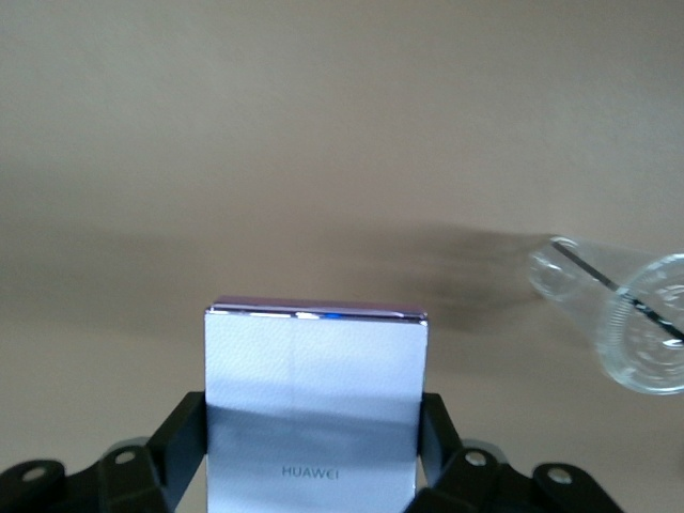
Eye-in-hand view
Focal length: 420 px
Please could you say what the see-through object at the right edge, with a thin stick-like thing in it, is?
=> A clear cup
is the spot at (509, 168) closer than 200 mm to the camera
=> no
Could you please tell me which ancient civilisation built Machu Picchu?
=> Machu Picchu was built by the Inca.
between the spot at (260, 484) and the spot at (169, 461) which is further from camera
=> the spot at (260, 484)
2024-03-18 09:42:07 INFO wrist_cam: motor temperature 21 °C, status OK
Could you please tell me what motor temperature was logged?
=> 21 °C
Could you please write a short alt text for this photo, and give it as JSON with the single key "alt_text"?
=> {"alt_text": "A gripper holding a pale Huawei device above a plain beige surface, with a clear cup lying to the right"}
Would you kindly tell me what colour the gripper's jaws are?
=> The gripper's jaws are black.
Along the viewing direction, how far away is the phone at pixel (317, 412) (millimetres)?
=> 137 mm
